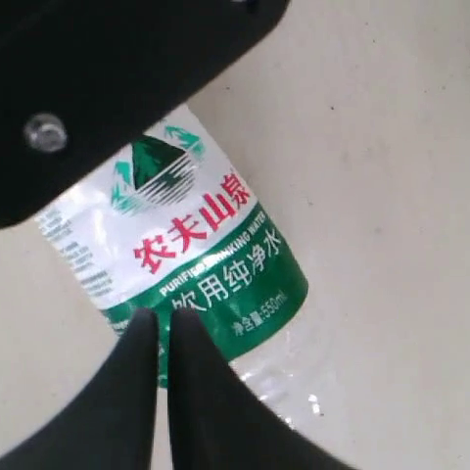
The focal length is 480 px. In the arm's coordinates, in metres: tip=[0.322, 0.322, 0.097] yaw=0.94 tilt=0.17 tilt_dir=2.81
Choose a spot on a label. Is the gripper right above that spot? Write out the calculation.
Label: pixel (164, 230)
Spot straight below the gripper: (168, 277)
Offset right in the picture ≈ -0.002 m
Offset up in the picture ≈ 0.017 m
Picture right, in the arm's axes = (cos(yaw), sin(yaw)) = (cos(0.94), sin(0.94)) = (0.590, 0.808)
Picture up, in the arm's axes = (-sin(yaw), cos(yaw)) = (-0.808, 0.590)
Move = offset right × picture right + offset up × picture up = -0.002 × (0.590, 0.808) + 0.017 × (-0.808, 0.590) = (-0.015, 0.008) m
New position = tip + move = (0.322, 0.322) + (-0.015, 0.008) = (0.307, 0.330) m
Distance to move = √((-0.015)² + 0.008²) = 0.017 m
Lined up (within 0.02 m)? 0.017 < 0.02, so yes
